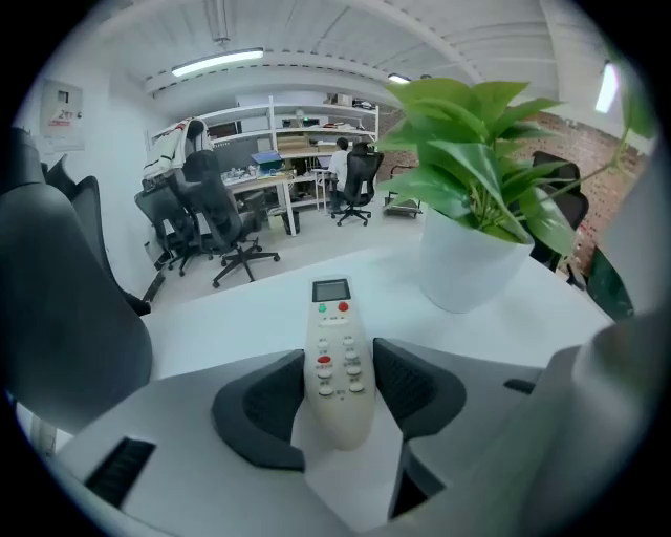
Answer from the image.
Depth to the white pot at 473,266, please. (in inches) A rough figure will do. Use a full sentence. The range from the camera to the white pot at 473,266 is 4 in.
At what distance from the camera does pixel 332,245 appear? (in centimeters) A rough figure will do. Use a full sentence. The camera sees pixel 332,245 at a depth of 178 cm.
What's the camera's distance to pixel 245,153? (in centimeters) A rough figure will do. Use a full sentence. In camera coordinates, pixel 245,153 has a depth of 163 cm.
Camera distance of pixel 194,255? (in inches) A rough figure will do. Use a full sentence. Seen from the camera, pixel 194,255 lies at a depth of 67 in.
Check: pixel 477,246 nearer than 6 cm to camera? no
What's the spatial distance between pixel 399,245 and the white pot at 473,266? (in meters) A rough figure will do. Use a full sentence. The vector from pixel 399,245 to the white pot at 473,266 has a length of 0.14 m.
